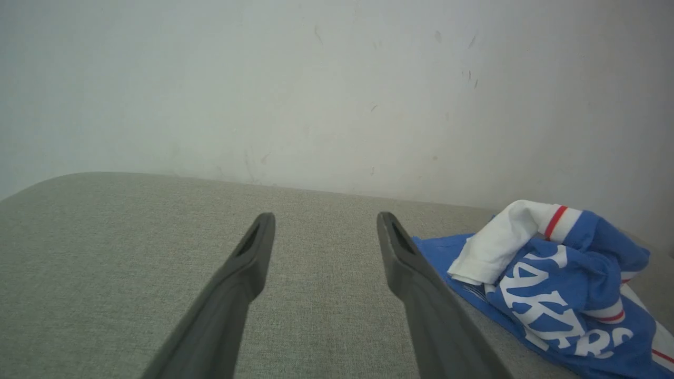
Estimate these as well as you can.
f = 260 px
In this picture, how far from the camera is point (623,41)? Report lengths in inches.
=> 17.7 inches
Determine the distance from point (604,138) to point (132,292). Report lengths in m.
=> 0.836 meters
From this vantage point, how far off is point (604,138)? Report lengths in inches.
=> 21.2 inches
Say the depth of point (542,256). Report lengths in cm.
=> 20.3 centimeters
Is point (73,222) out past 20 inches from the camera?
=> No
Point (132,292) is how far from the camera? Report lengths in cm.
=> 20.7 centimeters
